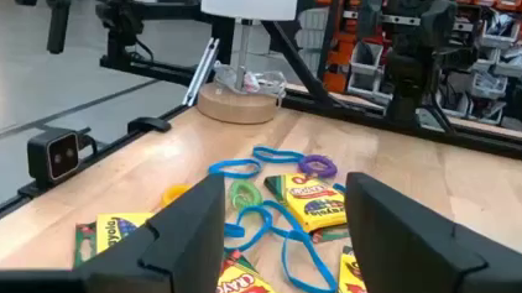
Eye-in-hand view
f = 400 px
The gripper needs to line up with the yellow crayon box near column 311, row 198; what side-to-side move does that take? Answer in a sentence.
Taken left-right from the claw, the yellow crayon box near column 311, row 198 is located 2.4 inches to the right.
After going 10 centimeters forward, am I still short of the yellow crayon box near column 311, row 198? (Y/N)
Y.
